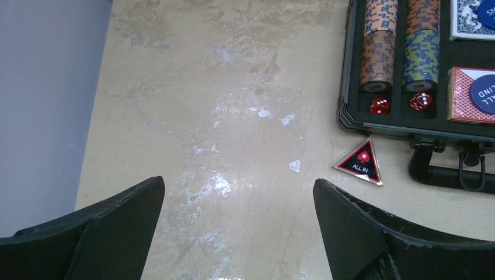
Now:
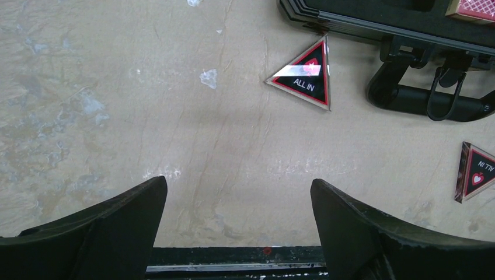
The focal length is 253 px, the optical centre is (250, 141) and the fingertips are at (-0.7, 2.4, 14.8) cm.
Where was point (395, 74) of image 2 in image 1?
[425, 158]
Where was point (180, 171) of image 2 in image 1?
[273, 231]
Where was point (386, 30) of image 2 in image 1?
[409, 130]
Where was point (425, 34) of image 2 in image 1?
[438, 131]
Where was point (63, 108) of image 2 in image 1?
[205, 184]
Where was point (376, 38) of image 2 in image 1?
[406, 136]
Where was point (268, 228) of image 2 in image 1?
out of view
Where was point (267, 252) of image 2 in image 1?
out of view
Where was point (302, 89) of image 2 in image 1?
[359, 171]
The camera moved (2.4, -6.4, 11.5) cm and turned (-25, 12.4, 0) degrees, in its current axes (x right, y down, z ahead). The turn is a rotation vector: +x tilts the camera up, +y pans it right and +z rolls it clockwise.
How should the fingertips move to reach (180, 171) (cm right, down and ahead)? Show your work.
Same point in image 1: (273, 231)
Lens distortion: small
Without the rotation = (273, 231) rotated by (25, -12.4, 0) degrees = (217, 117)
Shift in y = 117 - 171 = -54 px
Pixels from centre = 117 - 141 = -24 px
Depth = (focal length * move down - pixels from centre * move ahead) / shift = (253 * (-6.4) - (-24) * 11.5) / (-54) = (-1619.2 - (-276)) / (-54) = -1343.2 / (-54) = 24.9 cm
Right of the camera ~ -7.0 cm
Down from the camera ~ 3.0 cm
Offset = (right, down, depth) - fingertips = (-7.0, 3.0, 24.9) - (-0.7, 2.4, 14.8) = (-6.3, 0.6, 10.1) cm
Is that point where the fingertips would close? no
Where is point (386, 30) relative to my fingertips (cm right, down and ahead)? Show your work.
Same point in image 1: (409, 130)
Lens distortion: small
Without the rotation = (409, 130) rotated by (25, -12.4, 0) degrees = (354, 17)
Shift in x = 354 - 386 = -32 px
Pixels from centre = 354 - 250 = 104 px
Depth = (focal length * move right - pixels from centre * move ahead) / shift = (253 * 2.4 - 104 * 11.5) / (-32) = (607.2 - 1196) / (-32) = -588.8 / (-32) = 18.4 cm
Right of the camera ~ 10.0 cm
Down from the camera ~ -8.2 cm
Offset = (right, down, depth) - fingertips = (10.0, -8.2, 18.4) - (-0.7, 2.4, 14.8) = (10.7, -10.6, 3.6) cm
Is that point where the fingertips would close? no
